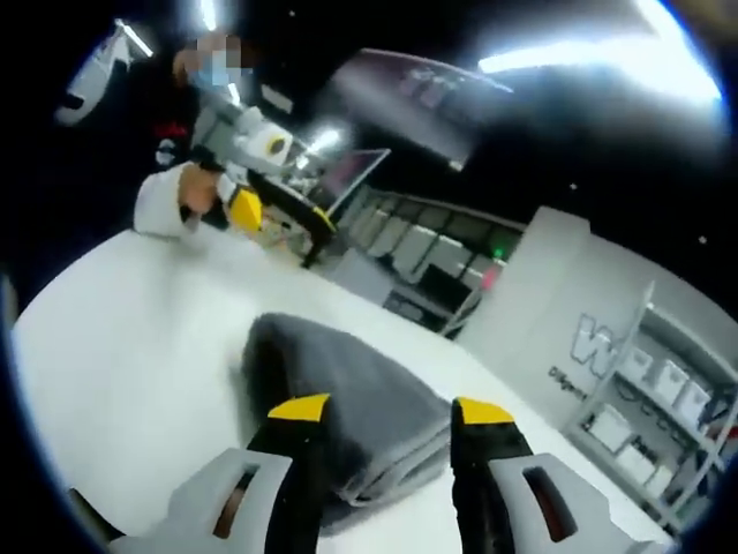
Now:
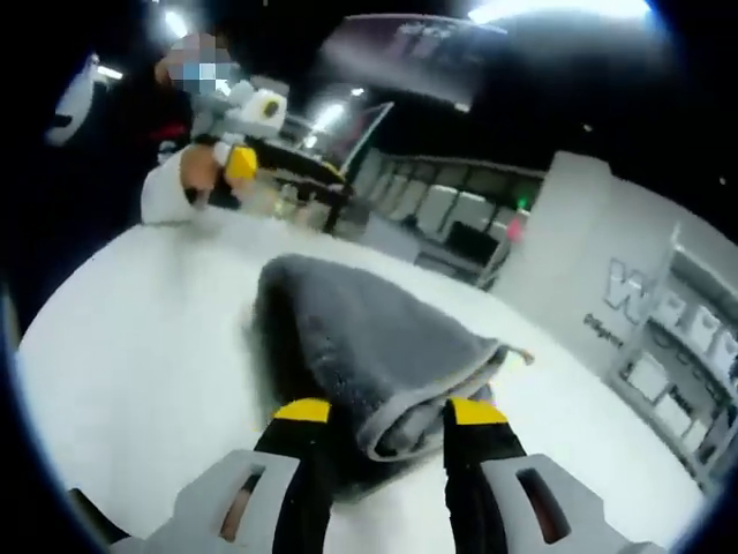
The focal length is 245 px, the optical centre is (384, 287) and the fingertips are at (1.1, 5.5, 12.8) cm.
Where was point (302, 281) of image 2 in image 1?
[294, 344]
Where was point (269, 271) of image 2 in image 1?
[260, 325]
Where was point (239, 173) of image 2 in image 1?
[242, 221]
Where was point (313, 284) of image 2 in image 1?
[304, 350]
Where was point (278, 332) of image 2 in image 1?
[266, 386]
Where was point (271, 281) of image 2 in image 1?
[262, 334]
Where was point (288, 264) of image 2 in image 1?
[279, 322]
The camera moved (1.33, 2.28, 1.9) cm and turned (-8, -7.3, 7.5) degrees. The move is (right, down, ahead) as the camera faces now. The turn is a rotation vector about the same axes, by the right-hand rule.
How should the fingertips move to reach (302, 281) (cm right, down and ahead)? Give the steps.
In image 1: (294, 344)
Lens distortion: too large to triangulate
Depth: about 15.1 cm
Right of the camera: about -5.3 cm
Down from the camera: about -0.4 cm
Offset = (right, down, depth) - fingertips = (-5.3, -0.4, 15.1) - (1.1, 5.5, 12.8) = (-6.4, -5.9, 2.3) cm
Would the fingertips close on that exact spot? no
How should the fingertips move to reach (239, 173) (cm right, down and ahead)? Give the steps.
In image 1: (242, 221)
Lens distortion: too large to triangulate
Depth: about 17.7 cm
Right of the camera: about -13.3 cm
Down from the camera: about -10.4 cm
Offset = (right, down, depth) - fingertips = (-13.3, -10.4, 17.7) - (1.1, 5.5, 12.8) = (-14.4, -15.9, 4.9) cm
Would the fingertips close on that exact spot? no
